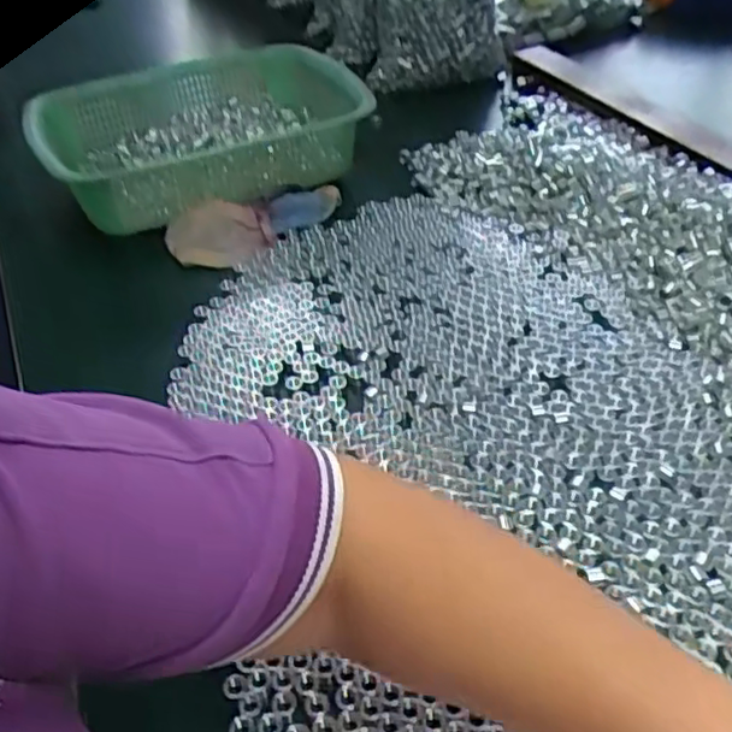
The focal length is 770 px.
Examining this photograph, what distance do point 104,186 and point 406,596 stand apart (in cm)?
50.0

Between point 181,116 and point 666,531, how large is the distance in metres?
0.61

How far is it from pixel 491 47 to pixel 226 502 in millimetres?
839

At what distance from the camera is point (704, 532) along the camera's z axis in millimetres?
433

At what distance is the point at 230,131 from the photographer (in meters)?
0.82

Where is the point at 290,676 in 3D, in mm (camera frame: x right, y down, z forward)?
(-37, 154, 382)

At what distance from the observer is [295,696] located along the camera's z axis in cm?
37.5

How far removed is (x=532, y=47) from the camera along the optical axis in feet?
3.28

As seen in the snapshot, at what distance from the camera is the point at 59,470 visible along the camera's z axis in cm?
23.2

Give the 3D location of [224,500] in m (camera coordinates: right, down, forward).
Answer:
(-0.049, 0.046, 0.265)

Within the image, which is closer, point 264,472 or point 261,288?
point 264,472

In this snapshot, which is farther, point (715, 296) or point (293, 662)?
point (715, 296)

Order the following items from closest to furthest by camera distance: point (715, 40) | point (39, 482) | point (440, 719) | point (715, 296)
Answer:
1. point (39, 482)
2. point (440, 719)
3. point (715, 296)
4. point (715, 40)

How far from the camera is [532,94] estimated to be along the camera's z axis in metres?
0.89

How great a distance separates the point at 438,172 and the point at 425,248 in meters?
0.13

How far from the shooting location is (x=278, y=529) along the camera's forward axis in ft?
0.89

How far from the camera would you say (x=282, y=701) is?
37.4cm

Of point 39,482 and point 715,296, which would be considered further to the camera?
point 715,296

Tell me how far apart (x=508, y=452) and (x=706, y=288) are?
21.5cm

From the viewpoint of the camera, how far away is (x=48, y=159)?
0.67 m

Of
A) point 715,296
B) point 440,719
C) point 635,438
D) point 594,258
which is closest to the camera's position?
point 440,719

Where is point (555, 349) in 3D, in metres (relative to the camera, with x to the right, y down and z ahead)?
(0.139, -0.012, 0.564)

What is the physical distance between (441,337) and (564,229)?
0.18m
